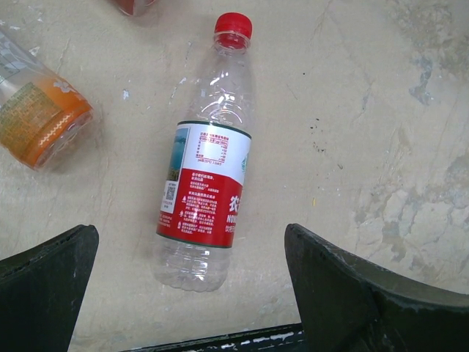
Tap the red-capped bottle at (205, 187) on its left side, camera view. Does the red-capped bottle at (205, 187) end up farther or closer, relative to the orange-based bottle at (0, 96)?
farther
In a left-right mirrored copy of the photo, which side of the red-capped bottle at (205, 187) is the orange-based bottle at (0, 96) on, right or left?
right
